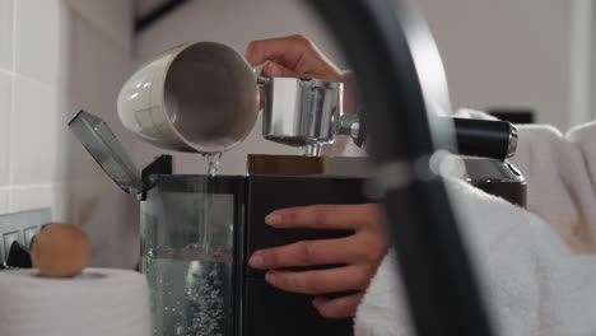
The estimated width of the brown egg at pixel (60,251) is 0.044 m.
